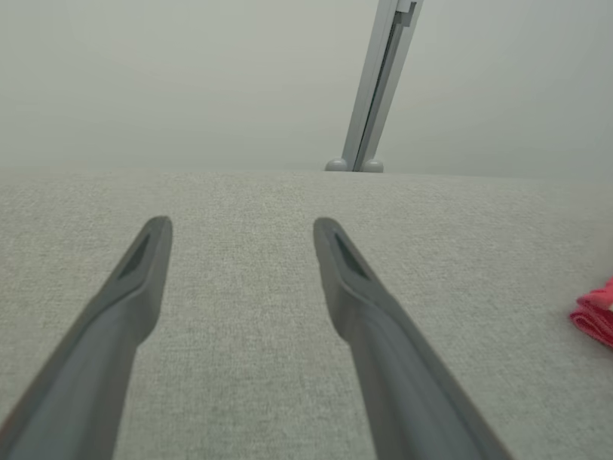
what is the distance from camera to the spot at (357,24) minus the distance to the spot at (187,422) 392 mm
what is the distance from camera to the spot at (16,210) minus the distance to the spot at (284,369) 65 mm
what is the distance from camera to the spot at (553,224) minus the distance to the spot at (187,296) 135 mm
Q: distance between the spot at (284,369) and the spot at (553,224)? 278 mm
